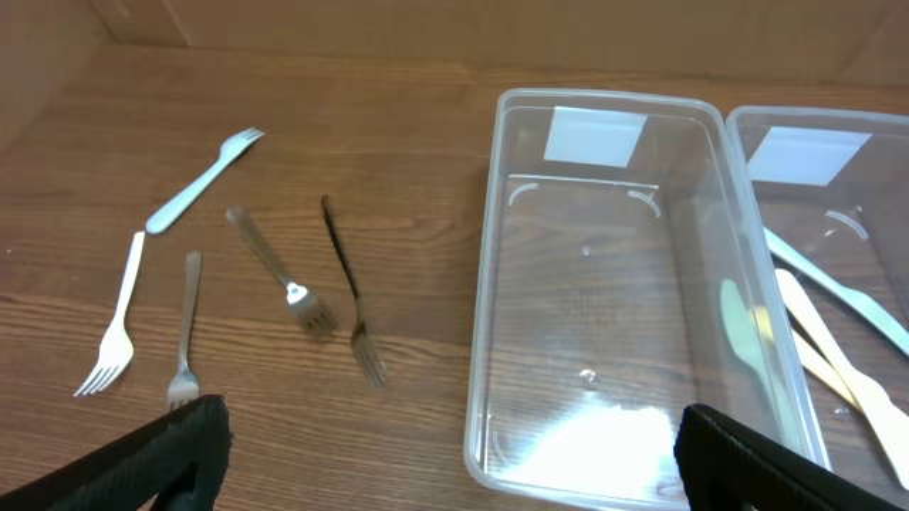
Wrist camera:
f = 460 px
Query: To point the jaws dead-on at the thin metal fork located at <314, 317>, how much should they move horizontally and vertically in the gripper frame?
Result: 12.0 cm left, 14.6 cm down
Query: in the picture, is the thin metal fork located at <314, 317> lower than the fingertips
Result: No
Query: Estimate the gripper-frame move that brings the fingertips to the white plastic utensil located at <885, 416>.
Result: 31.4 cm right, 18.0 cm down, 17.9 cm forward
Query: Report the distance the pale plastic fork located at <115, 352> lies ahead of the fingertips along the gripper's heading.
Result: 23.0 cm
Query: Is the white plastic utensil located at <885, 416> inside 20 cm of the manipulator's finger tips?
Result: No
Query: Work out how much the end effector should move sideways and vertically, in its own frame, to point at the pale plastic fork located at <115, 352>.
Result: 27.9 cm left, 16.3 cm down
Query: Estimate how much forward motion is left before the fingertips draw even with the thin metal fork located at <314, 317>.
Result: 25.8 cm
